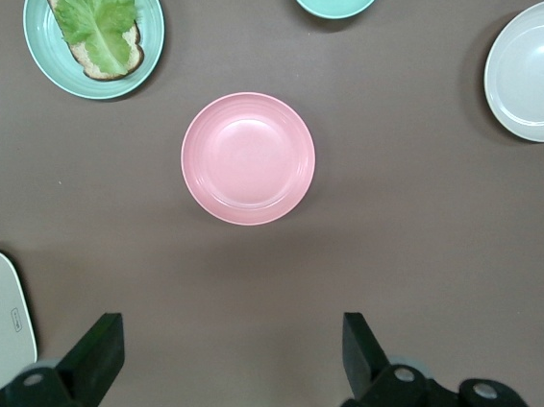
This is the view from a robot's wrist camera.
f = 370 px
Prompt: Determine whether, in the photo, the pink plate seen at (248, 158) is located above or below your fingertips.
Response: above

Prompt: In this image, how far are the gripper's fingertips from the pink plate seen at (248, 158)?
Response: 0.42 m

